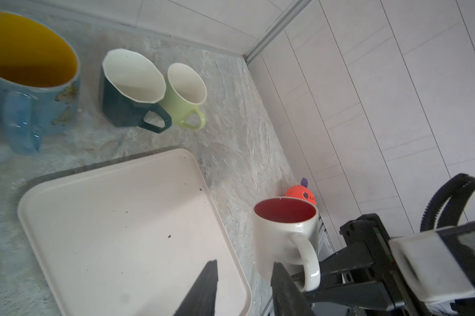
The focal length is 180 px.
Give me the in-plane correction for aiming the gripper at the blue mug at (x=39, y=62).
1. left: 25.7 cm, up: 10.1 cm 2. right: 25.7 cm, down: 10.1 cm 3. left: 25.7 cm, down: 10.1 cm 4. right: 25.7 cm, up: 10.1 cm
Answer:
1
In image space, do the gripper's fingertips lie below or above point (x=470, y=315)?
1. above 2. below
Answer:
1
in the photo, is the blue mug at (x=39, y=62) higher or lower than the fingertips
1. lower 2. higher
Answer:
2
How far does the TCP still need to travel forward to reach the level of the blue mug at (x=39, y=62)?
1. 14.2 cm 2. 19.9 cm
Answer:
2
